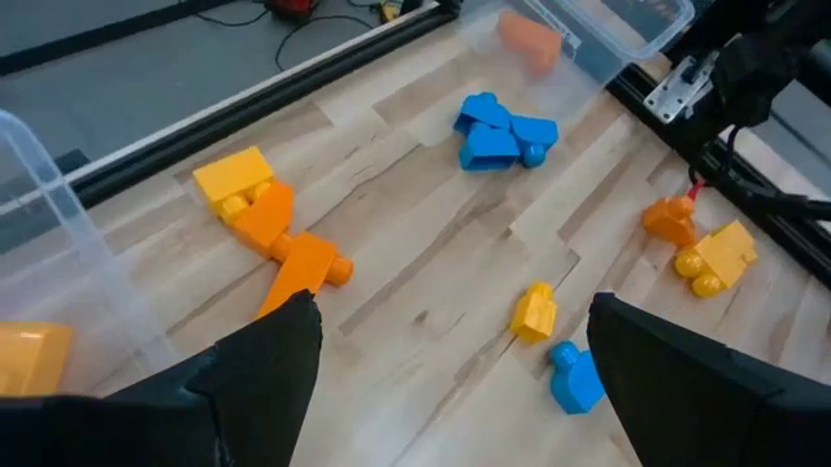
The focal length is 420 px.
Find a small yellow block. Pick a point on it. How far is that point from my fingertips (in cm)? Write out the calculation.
Where the fingertips would meet: pixel (458, 311), depth ≈ 11.0 cm
Small yellow block: pixel (535, 313), depth ≈ 41.8 cm
Ahead = object depth - fingertip depth = 41.8 - 11.0 = 30.8 cm
Right of the fingertips ≈ 10.6 cm
Down from the fingertips ≈ 5.6 cm
Distance = √(ahead² + right² + down²) = √(30.8² + 10.6² + 5.6²) = 33.1 cm
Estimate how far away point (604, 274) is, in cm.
50.0
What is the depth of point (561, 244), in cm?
50.1
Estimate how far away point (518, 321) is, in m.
0.42
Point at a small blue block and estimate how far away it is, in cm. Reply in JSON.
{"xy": [483, 110], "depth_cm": 51.4}
